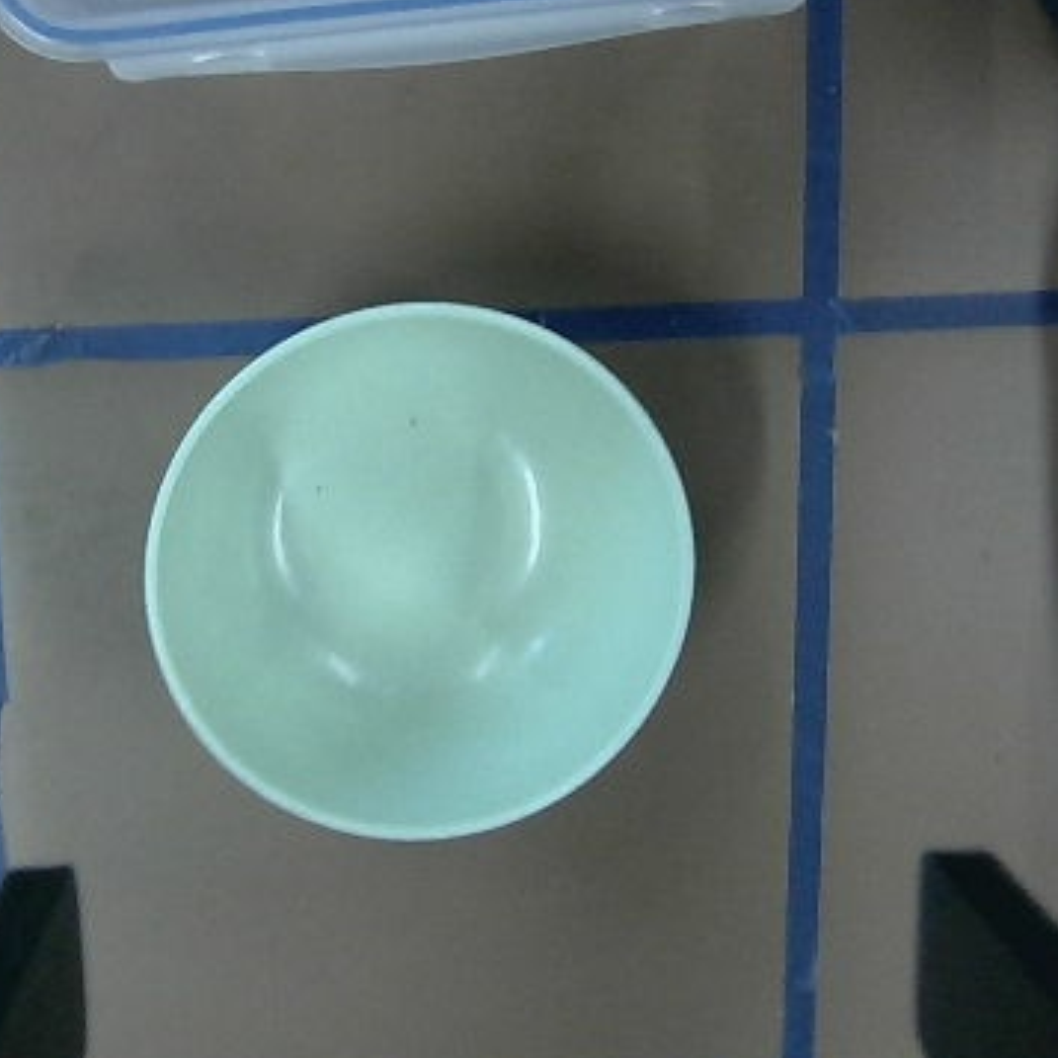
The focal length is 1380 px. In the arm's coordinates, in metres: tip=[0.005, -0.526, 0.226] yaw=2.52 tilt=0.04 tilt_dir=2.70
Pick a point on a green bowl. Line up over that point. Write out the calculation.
Green bowl: pixel (419, 564)
Where the gripper would land: (399, 512)
Error right in the picture ≈ 0.006 m
Error up in the picture ≈ -0.015 m
Picture right, in the arm's axes = (cos(yaw), sin(yaw)) = (cos(2.52), sin(2.52)) = (-0.813, 0.582)
Picture up, in the arm's axes = (-sin(yaw), cos(yaw)) = (-0.582, -0.813)
Move = error right * picture right + error up * picture up = 0.006 * (-0.813, 0.582) + (-0.015) * (-0.582, -0.813) = (0.004, 0.016) m
New position = tip + move = (0.005, -0.526) + (0.004, 0.016) = (0.009, -0.510) m
Length of the move = sqrt(0.004^2 + 0.016^2) = 0.016 m
Lined up before the move (within 0.02 m)? 0.016 < 0.02, so yes
